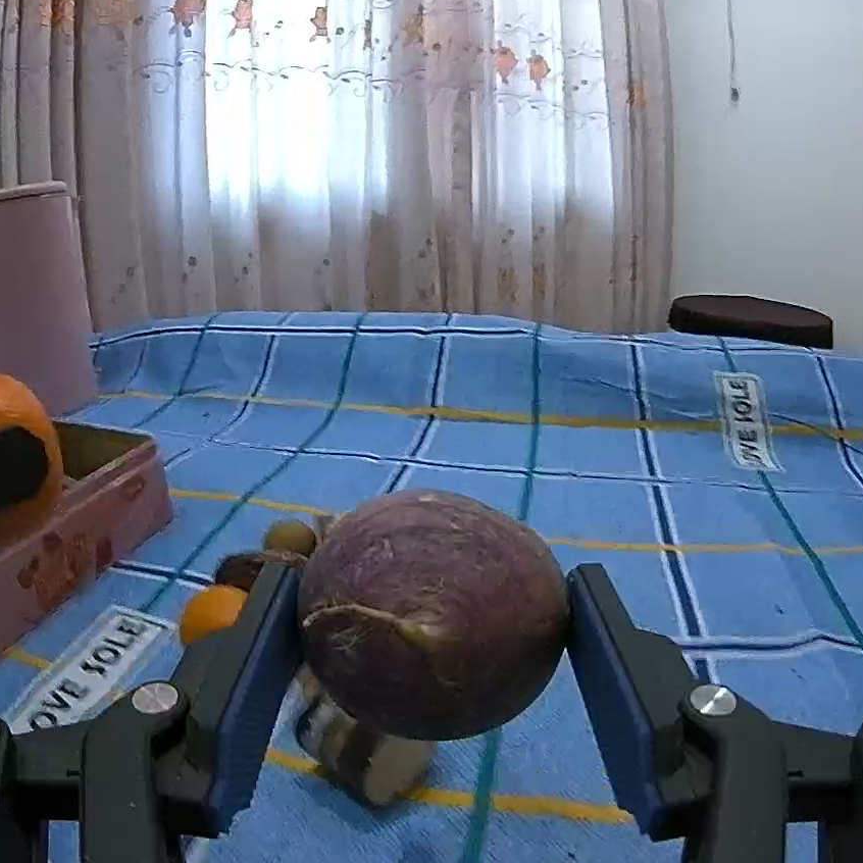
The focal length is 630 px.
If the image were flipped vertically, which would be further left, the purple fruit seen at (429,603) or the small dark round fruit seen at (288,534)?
The small dark round fruit.
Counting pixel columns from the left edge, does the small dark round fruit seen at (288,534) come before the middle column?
Yes.
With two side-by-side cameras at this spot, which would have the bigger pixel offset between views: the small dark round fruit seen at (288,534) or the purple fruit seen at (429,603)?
The purple fruit.
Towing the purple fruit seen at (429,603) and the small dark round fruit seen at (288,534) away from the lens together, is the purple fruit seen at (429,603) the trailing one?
Yes.
